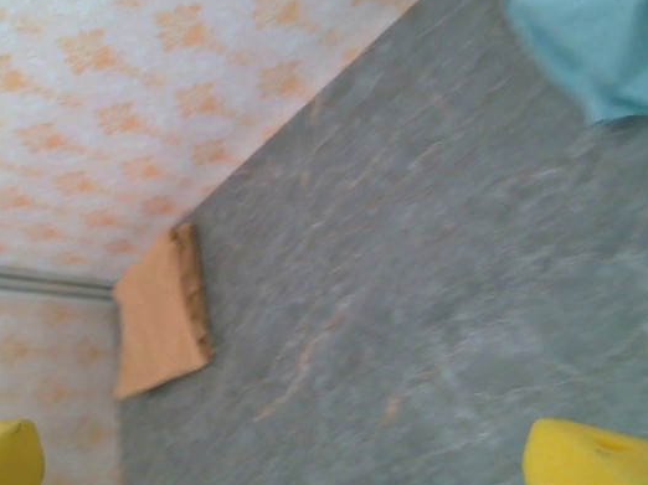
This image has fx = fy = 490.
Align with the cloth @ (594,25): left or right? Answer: The lateral correction needed for the cloth @ (594,25) is to the right.
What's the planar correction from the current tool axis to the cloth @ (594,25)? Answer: To line the gripper up with the cloth @ (594,25) in its own frame, it should move 172 millimetres right and 73 millimetres up.
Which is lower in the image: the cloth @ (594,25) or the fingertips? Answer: In the image, the fingertips appear lower than the cloth @ (594,25).
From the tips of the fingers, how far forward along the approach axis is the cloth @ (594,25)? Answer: The axial distance from the jaws to the cloth @ (594,25) is 226 millimetres.
